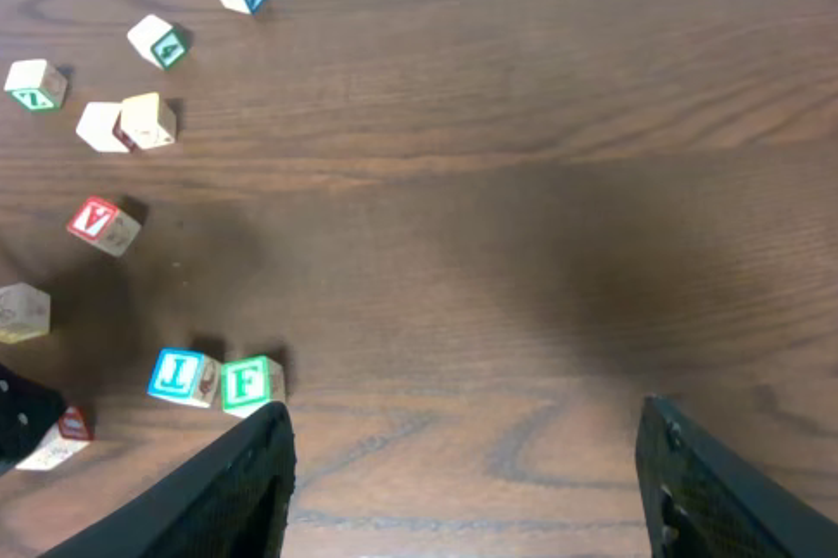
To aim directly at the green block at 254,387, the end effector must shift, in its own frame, down.
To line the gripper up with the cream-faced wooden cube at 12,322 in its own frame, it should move 12 inches left and 5 inches down.
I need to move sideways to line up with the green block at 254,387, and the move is 5 inches left.
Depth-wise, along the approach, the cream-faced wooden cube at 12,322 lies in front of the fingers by 10 inches.
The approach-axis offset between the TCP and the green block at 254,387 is 8 inches.
